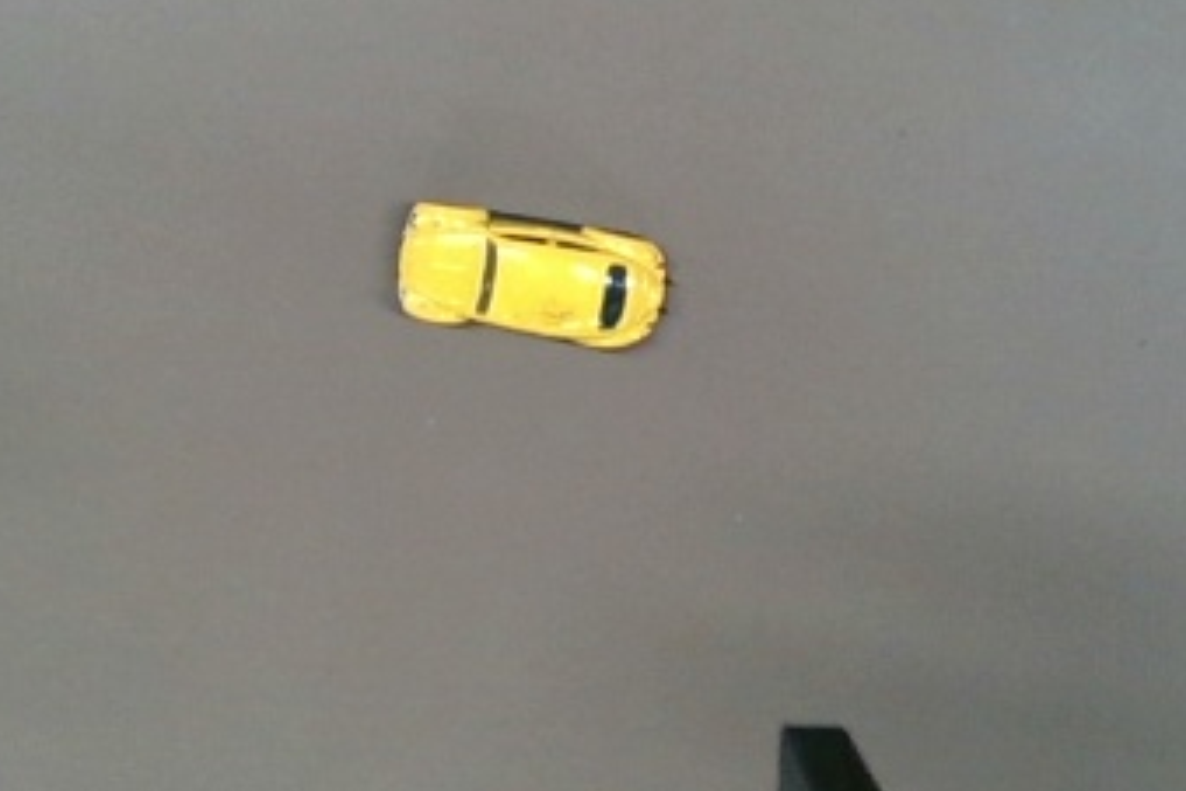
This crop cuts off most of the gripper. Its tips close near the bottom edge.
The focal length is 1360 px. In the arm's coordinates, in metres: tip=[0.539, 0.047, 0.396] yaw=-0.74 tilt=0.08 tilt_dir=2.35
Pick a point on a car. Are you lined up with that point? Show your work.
Car: at (530, 274)
Spot straight below the gripper: (520, 311)
Gap right in the image ≈ 0.003 m
Gap up in the image ≈ 0.014 m
Image right, in the arm's axes = (cos(yaw), sin(yaw)) = (cos(-0.74), sin(-0.74)) = (0.738, -0.674)
Image up, in the arm's axes = (-sin(yaw), cos(yaw)) = (0.674, 0.738)
Move = gap right * image right + gap up * image up = 0.003 * (0.738, -0.674) + 0.014 * (0.674, 0.738) = (0.012, 0.008) m
Target = tip + move = (0.539, 0.047) + (0.012, 0.008) = (0.551, 0.055) m
Length of the move = sqrt(0.012^2 + 0.008^2) = 0.014 m
Lined up (within 0.02 m)? 0.014 < 0.02, so yes
